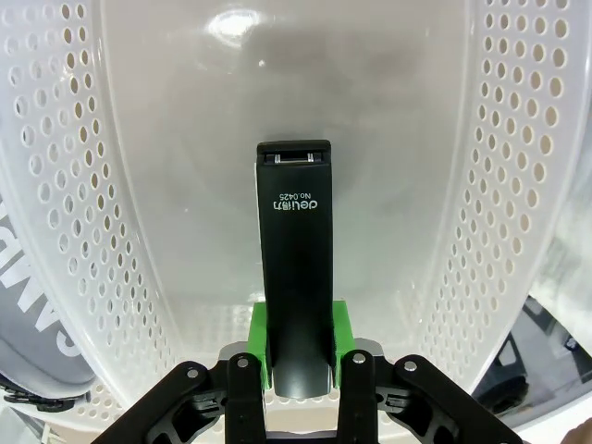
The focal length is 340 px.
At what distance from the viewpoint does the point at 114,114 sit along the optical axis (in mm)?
147

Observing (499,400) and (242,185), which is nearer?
(242,185)

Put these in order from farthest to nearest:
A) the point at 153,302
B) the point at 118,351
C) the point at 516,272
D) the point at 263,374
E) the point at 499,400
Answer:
the point at 499,400, the point at 153,302, the point at 118,351, the point at 516,272, the point at 263,374

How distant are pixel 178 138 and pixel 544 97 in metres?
0.17

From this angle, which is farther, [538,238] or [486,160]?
[486,160]

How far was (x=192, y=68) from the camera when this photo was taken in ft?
0.46

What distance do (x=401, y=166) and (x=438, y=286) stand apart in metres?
0.09

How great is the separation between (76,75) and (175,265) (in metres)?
0.12

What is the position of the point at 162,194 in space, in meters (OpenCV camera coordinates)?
(-0.074, -0.018, 0.172)

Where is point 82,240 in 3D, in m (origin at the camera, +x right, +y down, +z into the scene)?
(-0.099, 0.006, 0.133)

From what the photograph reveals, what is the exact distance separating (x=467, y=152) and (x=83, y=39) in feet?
0.66

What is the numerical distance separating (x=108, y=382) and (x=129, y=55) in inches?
6.59

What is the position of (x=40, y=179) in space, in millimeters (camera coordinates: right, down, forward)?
(-101, -19, 103)

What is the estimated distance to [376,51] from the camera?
139mm

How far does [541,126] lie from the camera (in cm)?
10.4

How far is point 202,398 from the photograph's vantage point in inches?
3.64

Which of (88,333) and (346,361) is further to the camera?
(88,333)

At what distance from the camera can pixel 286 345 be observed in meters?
0.13

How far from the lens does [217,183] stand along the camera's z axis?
0.17 meters

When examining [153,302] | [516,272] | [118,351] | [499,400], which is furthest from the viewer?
[499,400]

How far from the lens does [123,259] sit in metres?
0.17

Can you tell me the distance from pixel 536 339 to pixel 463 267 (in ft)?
5.53

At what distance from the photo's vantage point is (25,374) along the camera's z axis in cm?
13.4
